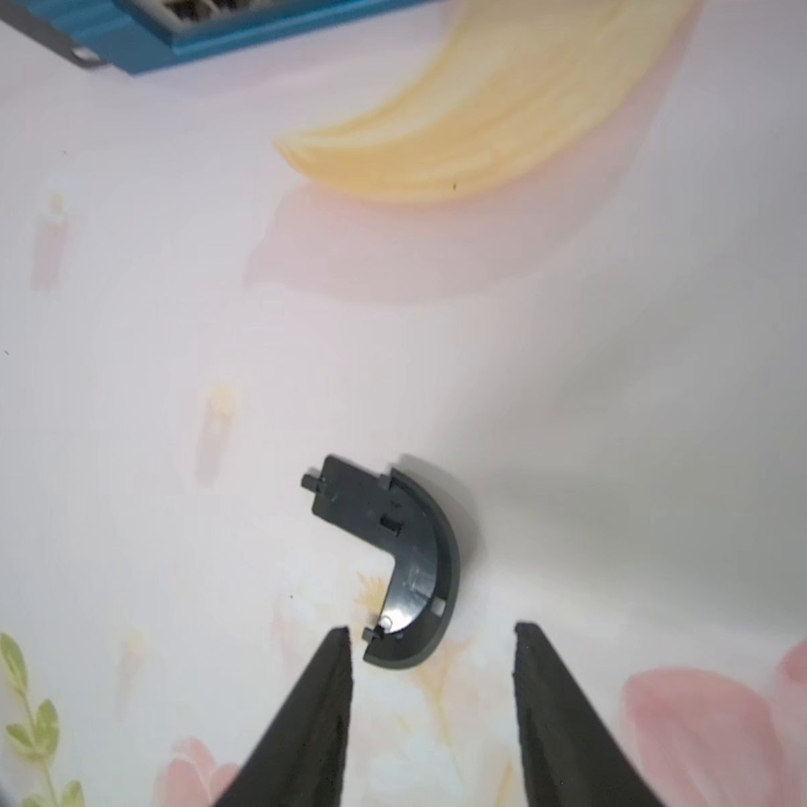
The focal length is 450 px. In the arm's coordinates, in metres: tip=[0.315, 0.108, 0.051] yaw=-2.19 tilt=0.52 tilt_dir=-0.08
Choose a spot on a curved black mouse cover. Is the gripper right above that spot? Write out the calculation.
Curved black mouse cover: pixel (397, 553)
Spot straight below the gripper: (472, 572)
Gap right in the image ≈ -0.023 m
Gap up in the image ≈ 0.005 m
Image right, in the arm's axes = (cos(yaw), sin(yaw)) = (cos(-2.19), sin(-2.19)) = (-0.580, -0.814)
Image up, in the arm's axes = (-sin(yaw), cos(yaw)) = (0.814, -0.580)
Move = gap right × image right + gap up × image up = -0.023 × (-0.580, -0.814) + 0.005 × (0.814, -0.580) = (0.017, 0.016) m
Goal = tip + move = (0.315, 0.108) + (0.017, 0.016) = (0.332, 0.124) m
Length of the move = √(0.017² + 0.016²) = 0.023 m
Lined up (within 0.02 m)? 0.023 ≥ 0.02, so no
